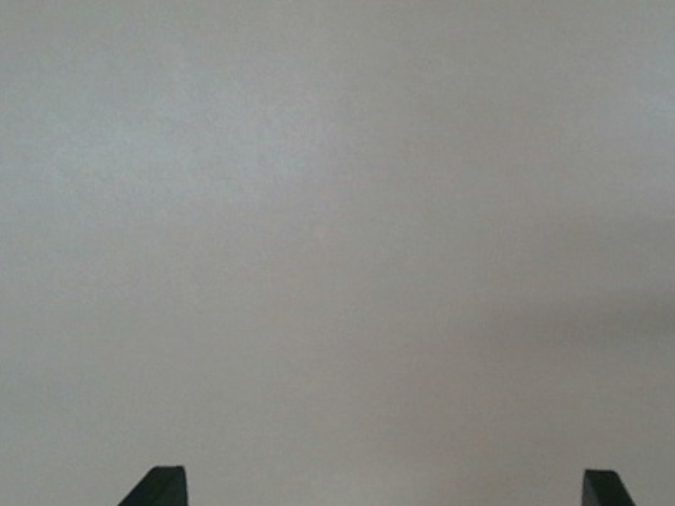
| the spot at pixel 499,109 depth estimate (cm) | 61.0 |
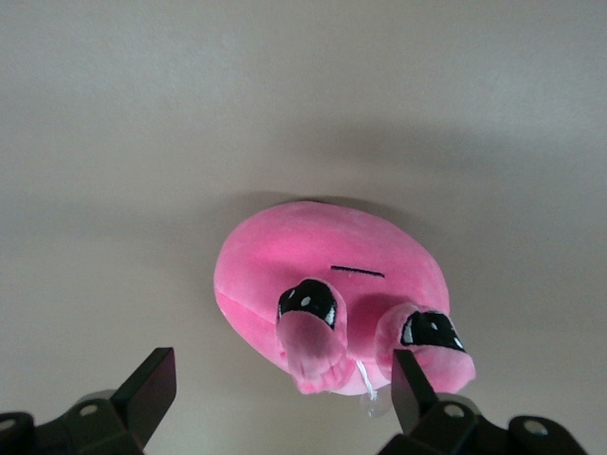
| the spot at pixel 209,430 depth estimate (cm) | 43.8 |
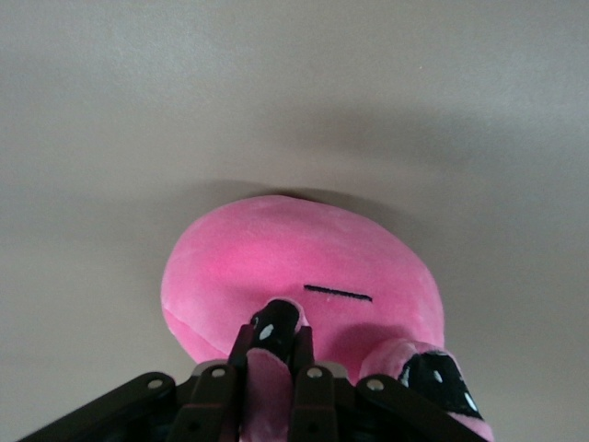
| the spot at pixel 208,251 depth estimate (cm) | 20.4 |
